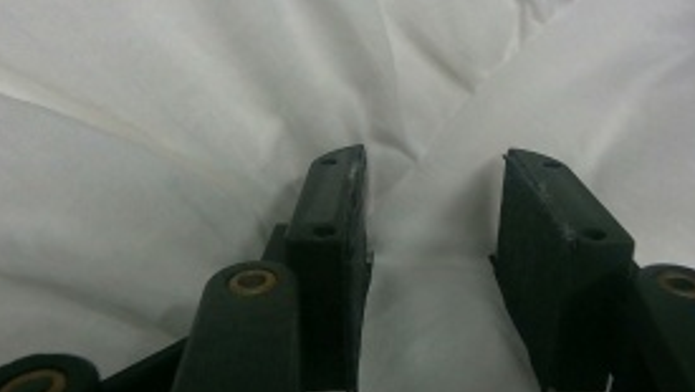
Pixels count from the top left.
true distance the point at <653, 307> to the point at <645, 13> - 0.153 m
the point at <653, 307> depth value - 0.065 m
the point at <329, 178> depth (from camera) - 0.104 m
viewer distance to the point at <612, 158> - 0.158 m
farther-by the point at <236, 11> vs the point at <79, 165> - 0.021 m
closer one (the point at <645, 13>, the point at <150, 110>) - The point at <150, 110>
